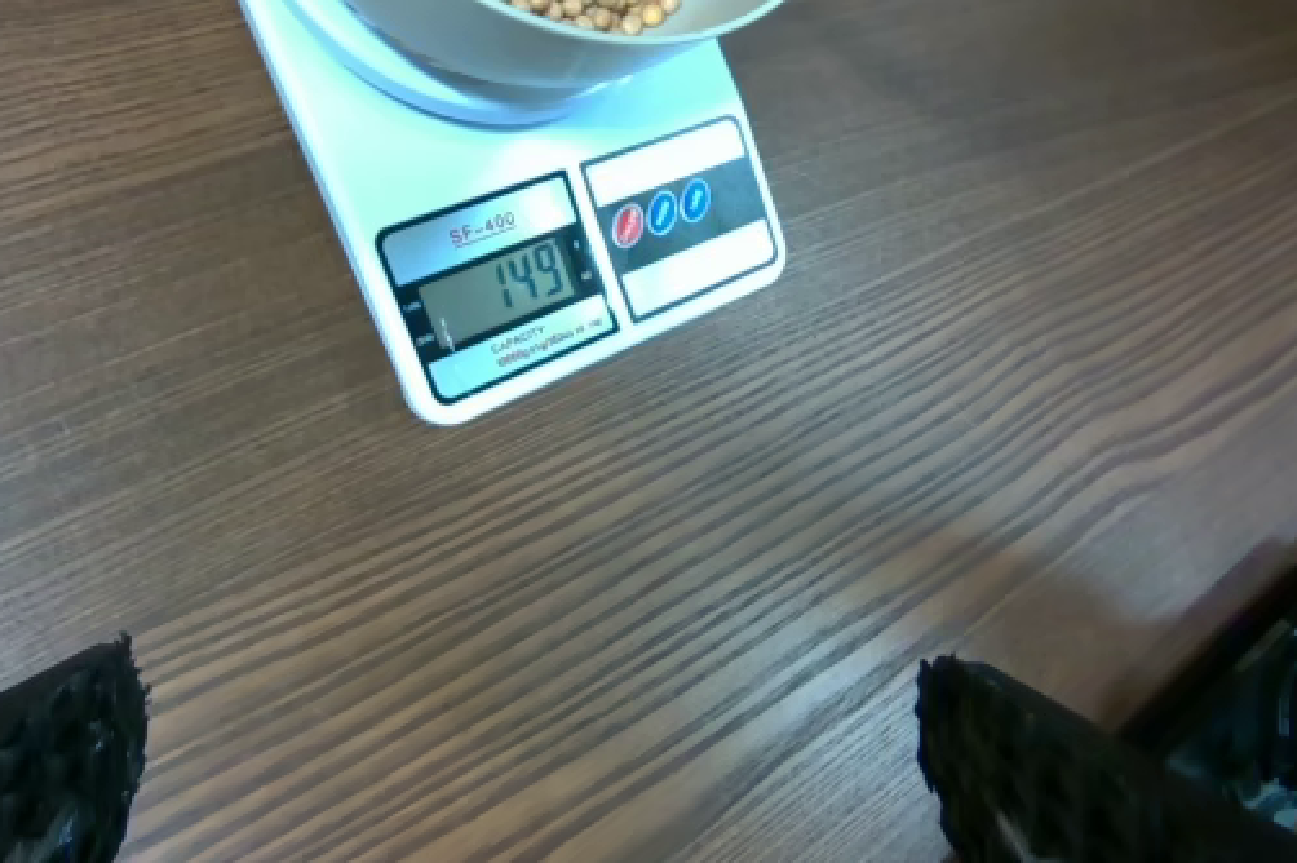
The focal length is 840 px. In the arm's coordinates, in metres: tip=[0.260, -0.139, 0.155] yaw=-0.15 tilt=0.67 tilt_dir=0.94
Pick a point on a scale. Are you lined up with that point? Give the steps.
Scale: pixel (559, 220)
Spot straight below the gripper: (351, 578)
Gap right in the image ≈ 0.058 m
Gap up in the image ≈ 0.113 m
Image right, in the arm's axes = (cos(yaw), sin(yaw)) = (cos(-0.15), sin(-0.15)) = (0.989, -0.149)
Image up, in the arm's axes = (-sin(yaw), cos(yaw)) = (0.149, 0.989)
Move = gap right * image right + gap up * image up = 0.058 * (0.989, -0.149) + 0.113 * (0.149, 0.989) = (0.074, 0.103) m
Target = tip + move = (0.260, -0.139) + (0.074, 0.103) = (0.334, -0.036) m
Length of the move = sqrt(0.074^2 + 0.103^2) = 0.127 m
Lined up (within 0.02 m)? 0.127 >= 0.02, so no
